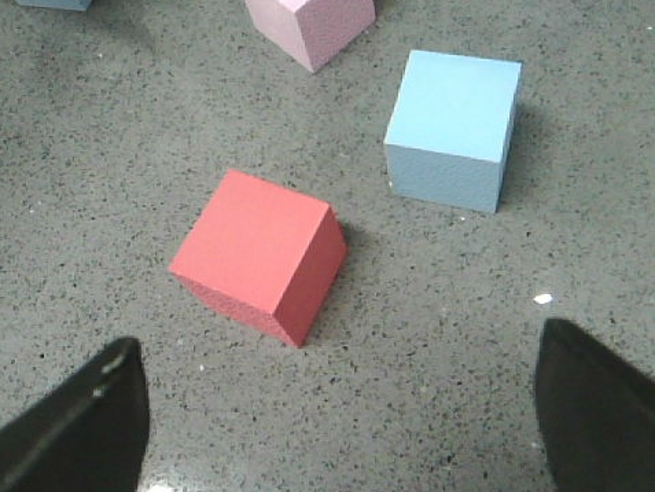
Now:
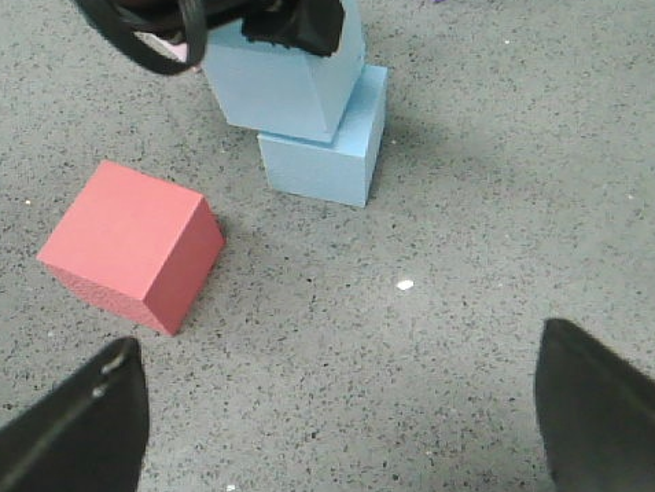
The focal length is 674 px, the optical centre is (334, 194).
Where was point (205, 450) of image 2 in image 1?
[336, 468]
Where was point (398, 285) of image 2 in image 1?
[536, 298]
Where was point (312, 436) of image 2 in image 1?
[447, 460]
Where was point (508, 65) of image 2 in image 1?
[653, 53]
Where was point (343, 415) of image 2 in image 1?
[481, 439]
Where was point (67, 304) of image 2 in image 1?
[195, 312]
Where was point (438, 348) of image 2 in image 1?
hidden
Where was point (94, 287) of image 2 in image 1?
[223, 299]
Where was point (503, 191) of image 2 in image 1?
[652, 195]
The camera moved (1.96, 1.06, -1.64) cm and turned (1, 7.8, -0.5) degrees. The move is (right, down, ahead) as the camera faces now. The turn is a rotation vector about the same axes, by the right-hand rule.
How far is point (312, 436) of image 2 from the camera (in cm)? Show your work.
In image 1: (447, 460)
Lens distortion: small
Without the rotation = (447, 460) rotated by (-1, -7.8, 0.5) degrees = (352, 471)
Parallax in x = 352 - 312 = 40 px
Pixels from centre = 352 - 334 = 18 px
Depth = (focal length · move right - pixels from centre · move ahead) / parallax = (674 · 1.96 - 18 · (-1.64)) / 40 = (1321.04 - (-29.52)) / 40 = 1350.56 / 40 = 33.8 cm
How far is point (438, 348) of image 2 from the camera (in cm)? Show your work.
In image 1: hidden, so can't triangulate
Depth ≈ 36.4 cm
